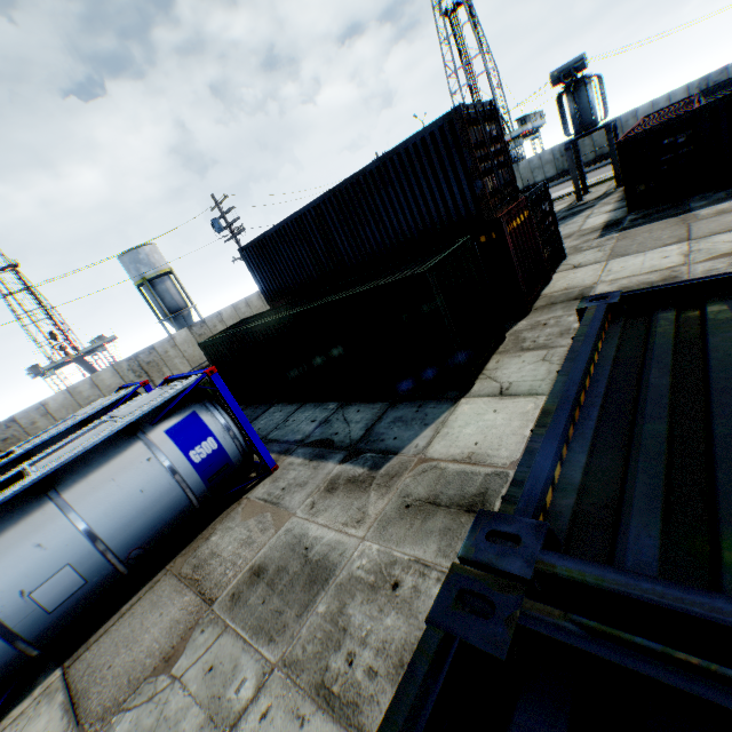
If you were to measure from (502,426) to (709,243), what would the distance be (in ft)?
28.9

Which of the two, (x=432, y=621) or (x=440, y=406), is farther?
(x=440, y=406)

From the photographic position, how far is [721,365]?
190 centimetres

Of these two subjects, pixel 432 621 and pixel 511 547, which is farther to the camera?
pixel 511 547

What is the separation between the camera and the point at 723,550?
119cm

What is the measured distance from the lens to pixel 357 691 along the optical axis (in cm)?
400

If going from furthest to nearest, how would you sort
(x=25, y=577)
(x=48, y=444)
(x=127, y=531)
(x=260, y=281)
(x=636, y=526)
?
(x=260, y=281) → (x=48, y=444) → (x=127, y=531) → (x=25, y=577) → (x=636, y=526)

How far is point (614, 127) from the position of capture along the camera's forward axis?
73.9 feet

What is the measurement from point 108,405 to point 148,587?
677 centimetres

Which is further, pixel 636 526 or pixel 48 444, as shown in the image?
pixel 48 444

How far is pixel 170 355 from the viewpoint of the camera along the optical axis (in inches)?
922

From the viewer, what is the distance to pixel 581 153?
125ft

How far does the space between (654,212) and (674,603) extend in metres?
18.8

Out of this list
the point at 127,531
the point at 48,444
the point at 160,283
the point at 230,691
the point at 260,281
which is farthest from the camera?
the point at 160,283

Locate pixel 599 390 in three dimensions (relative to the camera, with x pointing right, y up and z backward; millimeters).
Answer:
(1364, -143, -2135)

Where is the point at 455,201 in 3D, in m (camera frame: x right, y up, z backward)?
(2.65, 4.85, -10.81)

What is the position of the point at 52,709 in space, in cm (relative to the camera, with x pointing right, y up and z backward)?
(-480, -525, -559)

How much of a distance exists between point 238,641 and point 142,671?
66.0 inches

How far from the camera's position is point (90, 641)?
6586 mm

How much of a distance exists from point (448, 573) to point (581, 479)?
762 millimetres

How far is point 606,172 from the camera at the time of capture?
1239 inches

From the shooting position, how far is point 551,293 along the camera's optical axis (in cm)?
1180

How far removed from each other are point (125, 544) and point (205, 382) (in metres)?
17.2
